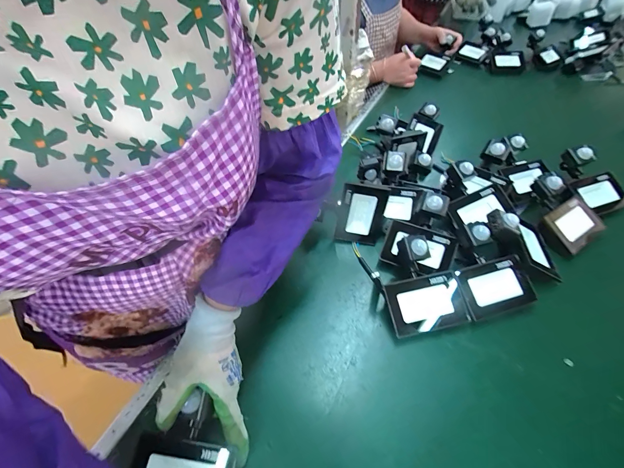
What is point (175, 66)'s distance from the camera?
0.530ft

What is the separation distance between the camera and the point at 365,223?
489mm

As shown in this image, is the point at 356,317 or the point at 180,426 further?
the point at 356,317

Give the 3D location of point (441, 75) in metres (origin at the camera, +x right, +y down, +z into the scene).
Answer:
(0.414, -0.509, 0.916)

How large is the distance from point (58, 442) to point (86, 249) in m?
0.170

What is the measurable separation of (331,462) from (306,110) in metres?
0.374

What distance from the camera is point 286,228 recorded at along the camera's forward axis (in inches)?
12.96

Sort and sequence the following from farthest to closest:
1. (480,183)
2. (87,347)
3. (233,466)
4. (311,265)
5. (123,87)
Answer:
(480,183), (311,265), (87,347), (233,466), (123,87)

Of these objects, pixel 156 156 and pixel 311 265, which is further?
pixel 311 265

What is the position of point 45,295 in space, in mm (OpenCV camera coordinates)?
(-252, 59, 271)

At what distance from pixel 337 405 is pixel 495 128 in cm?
108.9

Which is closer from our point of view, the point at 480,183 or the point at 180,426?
the point at 180,426

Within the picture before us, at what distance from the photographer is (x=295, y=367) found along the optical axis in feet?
1.262

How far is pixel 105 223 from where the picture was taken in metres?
0.184

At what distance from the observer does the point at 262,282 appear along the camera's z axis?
1.090 feet

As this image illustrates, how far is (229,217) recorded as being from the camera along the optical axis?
225mm

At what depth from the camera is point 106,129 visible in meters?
0.154

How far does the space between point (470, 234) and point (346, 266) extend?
0.641ft

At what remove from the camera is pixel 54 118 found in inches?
5.76

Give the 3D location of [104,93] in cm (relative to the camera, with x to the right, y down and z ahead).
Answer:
(-11.0, -7.5, 15.1)

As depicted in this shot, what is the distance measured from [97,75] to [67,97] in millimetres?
21

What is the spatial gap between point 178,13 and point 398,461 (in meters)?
0.439

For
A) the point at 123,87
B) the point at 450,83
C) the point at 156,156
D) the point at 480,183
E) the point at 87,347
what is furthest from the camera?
the point at 450,83
